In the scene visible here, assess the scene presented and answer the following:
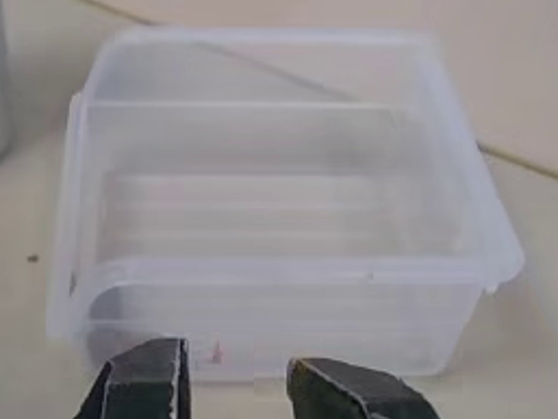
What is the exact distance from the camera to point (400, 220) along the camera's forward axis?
265 millimetres

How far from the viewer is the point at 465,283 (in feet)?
0.707

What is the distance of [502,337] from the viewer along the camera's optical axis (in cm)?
23.0

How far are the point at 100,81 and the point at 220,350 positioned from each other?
10.7 centimetres

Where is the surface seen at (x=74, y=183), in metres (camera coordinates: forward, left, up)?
(0.254, 0.061, 0.008)

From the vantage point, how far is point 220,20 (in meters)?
0.345

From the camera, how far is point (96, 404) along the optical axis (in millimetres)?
74

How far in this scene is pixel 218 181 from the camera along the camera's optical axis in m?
0.272

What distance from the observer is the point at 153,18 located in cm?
34.1

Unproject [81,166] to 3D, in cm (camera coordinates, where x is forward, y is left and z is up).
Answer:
(26.1, 6.1, 1.3)

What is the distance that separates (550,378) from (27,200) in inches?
6.21

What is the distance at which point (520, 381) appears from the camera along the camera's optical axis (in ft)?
0.714

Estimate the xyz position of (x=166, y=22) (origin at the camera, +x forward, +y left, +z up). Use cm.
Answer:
(33.9, 4.4, 7.2)

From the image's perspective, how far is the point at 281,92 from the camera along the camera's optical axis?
0.294 m
